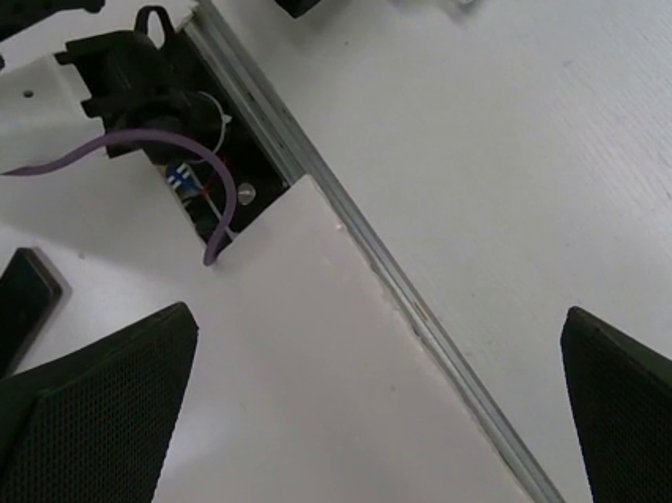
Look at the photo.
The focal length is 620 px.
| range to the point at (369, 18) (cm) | 53 |
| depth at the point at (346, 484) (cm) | 53 |
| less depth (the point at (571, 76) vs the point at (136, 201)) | point at (571, 76) |
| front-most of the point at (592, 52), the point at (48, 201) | point at (592, 52) |
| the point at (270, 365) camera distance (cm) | 57 |
